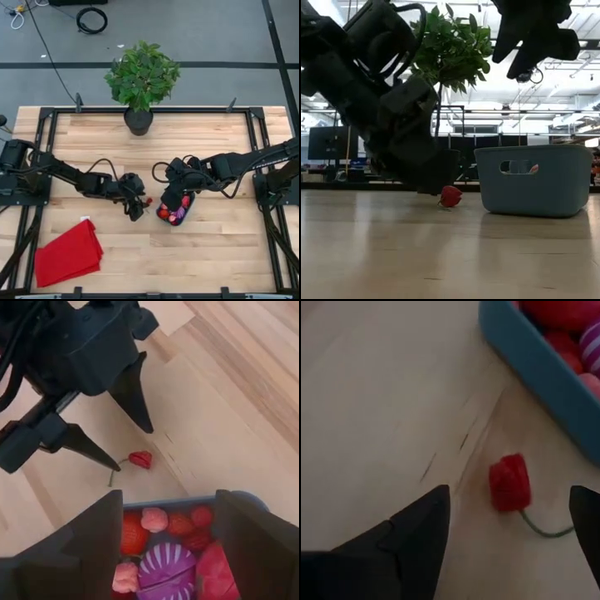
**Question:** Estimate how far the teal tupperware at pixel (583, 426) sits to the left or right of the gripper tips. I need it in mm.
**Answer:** right: 38 mm

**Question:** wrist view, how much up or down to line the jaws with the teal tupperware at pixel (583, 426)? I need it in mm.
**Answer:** up: 23 mm

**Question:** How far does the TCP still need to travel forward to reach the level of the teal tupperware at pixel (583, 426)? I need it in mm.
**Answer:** 34 mm

